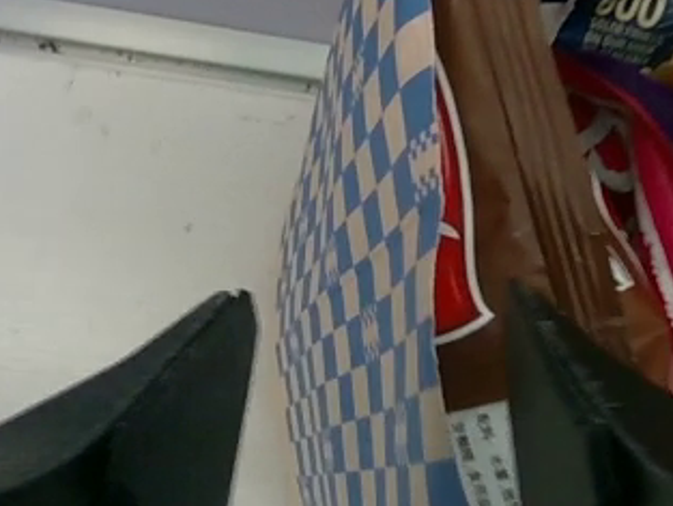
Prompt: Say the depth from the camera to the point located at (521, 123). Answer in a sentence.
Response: It's 0.171m away.

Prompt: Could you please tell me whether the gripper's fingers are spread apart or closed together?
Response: Spread apart

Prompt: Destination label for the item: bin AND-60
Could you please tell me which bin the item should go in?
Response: Bin AND-60

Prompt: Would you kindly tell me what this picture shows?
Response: It shows a close-up gripper view of a checkered item beside brown and brightly colored packaging, next to a white surface.

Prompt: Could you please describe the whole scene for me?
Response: A blue and beige checkered item stands between two dark gripper fingers, with a plain white surface to its left. To its right is glossy brown packaging with a red, white-edged design and a white label printed with dark characters. More colorful packaging in pink, purple and dark blue is partly visible at the right edge.

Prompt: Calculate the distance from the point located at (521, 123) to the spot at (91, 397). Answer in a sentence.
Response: I'd say 0.105m.

